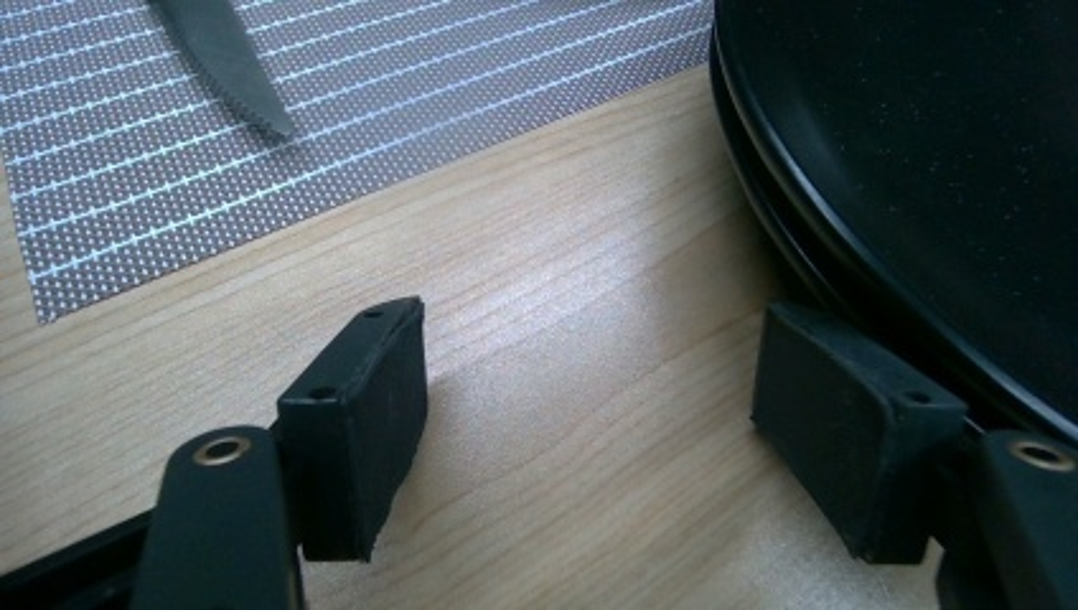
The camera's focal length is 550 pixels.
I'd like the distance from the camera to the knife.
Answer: 0.152 m
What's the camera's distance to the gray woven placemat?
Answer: 0.131 m
